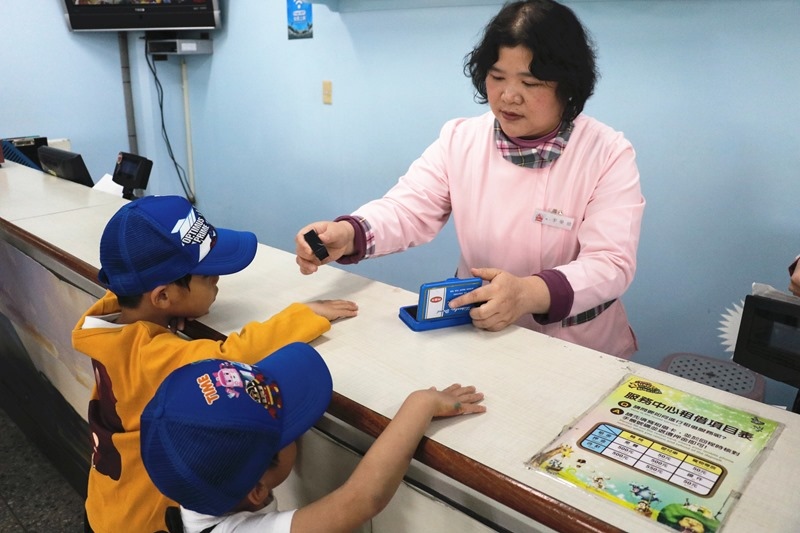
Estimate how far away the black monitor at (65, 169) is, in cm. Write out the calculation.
Edge pixels: (38, 148), (93, 185)
Physical span ~ 26.3 cm
Span in pixels = sqrt((93 - 38)**2 + (185 - 148)**2) = 66 px
Focal length ~ 610 px
Distance from the camera = focal length * physical span / span in pixels = 610 * 26.3 / 66 = 243.1 cm
